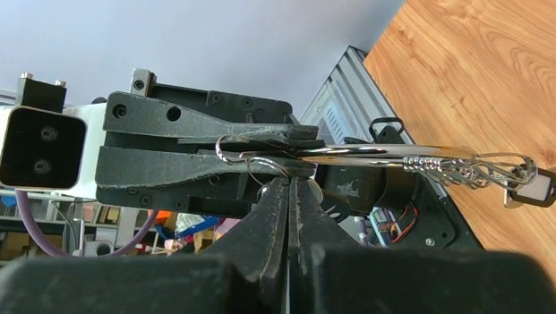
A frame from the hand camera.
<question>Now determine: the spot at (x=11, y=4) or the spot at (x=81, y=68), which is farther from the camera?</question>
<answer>the spot at (x=81, y=68)</answer>
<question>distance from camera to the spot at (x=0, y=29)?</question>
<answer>57.7 centimeters</answer>
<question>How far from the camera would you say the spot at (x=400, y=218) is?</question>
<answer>52.1 centimeters</answer>
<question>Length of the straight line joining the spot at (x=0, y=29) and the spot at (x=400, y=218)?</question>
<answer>64.9 centimeters</answer>
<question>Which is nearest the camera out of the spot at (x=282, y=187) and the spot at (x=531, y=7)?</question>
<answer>the spot at (x=282, y=187)</answer>
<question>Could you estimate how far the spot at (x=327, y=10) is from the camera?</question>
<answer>65.3 centimeters</answer>
